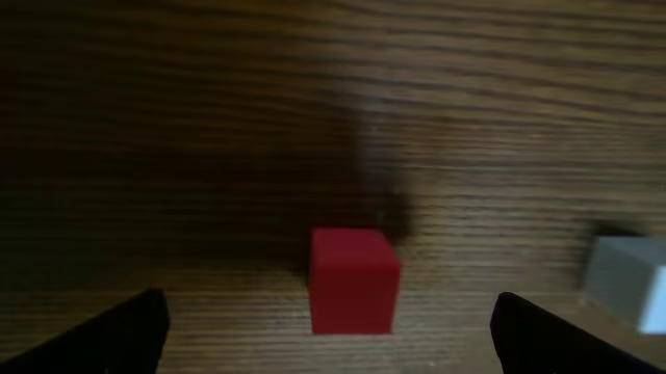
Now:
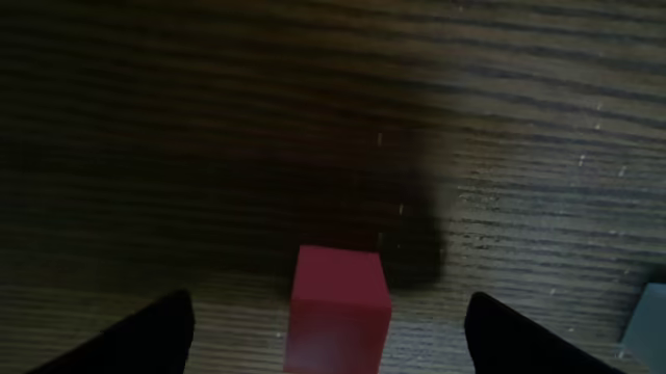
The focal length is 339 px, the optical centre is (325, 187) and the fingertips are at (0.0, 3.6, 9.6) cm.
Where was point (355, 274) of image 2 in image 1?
[364, 245]
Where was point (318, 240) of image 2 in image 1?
[323, 222]
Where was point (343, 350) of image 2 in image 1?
[364, 307]
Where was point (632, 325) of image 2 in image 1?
[590, 275]
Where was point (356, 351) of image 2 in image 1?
[374, 307]
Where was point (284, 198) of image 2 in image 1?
[294, 187]
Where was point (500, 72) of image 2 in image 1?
[465, 71]
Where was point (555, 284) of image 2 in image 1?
[526, 244]
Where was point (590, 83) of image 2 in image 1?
[534, 78]
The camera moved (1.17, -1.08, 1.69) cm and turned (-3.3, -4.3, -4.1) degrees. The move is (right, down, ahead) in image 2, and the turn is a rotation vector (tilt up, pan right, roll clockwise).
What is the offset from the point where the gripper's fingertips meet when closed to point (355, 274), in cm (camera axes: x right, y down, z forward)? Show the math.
In image 1: (364, 245)
Lens distortion: small
With the camera's turn undone = (364, 245) rotated by (3.3, 4.3, 4.1) degrees = (386, 229)
Parallax in y = 229 - 274 = -45 px
Pixels from centre = 229 - 187 = 42 px
Depth = (focal length × move down - pixels from centre × move ahead) / parallax = (339 × (-1.08) - 42 × 1.69) / (-45) = (-366.12 - 70.98) / (-45) = -437.1 / (-45) = 9.7 cm
Right of the camera = (x - centre x) × depth / focal length = (355 - 325) × 9.7 / 339 = 0.9 cm
Down from the camera = (y - centre y) × depth / focal length = (274 - 187) × 9.7 / 339 = 2.5 cm
Offset = (right, down, depth) - fingertips = (0.9, 2.5, 9.7) - (0.0, 3.6, 9.6) = (0.9, -1.1, 0.1) cm
Between the fingers? maybe
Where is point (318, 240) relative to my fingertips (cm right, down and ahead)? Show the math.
In image 1: (323, 222)
Lens distortion: small
With the camera's turn undone = (323, 222) rotated by (3.3, 4.3, 4.1) degrees = (347, 203)
Parallax in y = 203 - 240 = -37 px
Pixels from centre = 203 - 187 = 16 px
Depth = (focal length × move down - pixels from centre × move ahead) / parallax = (339 × (-1.08) - 16 × 1.69) / (-37) = (-366.12 - 27.04) / (-37) = -393.16 / (-37) = 10.6 cm
Right of the camera = (x - centre x) × depth / focal length = (318 - 325) × 10.6 / 339 = -0.2 cm
Down from the camera = (y - centre y) × depth / focal length = (240 - 187) × 10.6 / 339 = 1.7 cm
Offset = (right, down, depth) - fingertips = (-0.2, 1.7, 10.6) - (0.0, 3.6, 9.6) = (-0.2, -1.9, 1.0) cm
Between the fingers? no
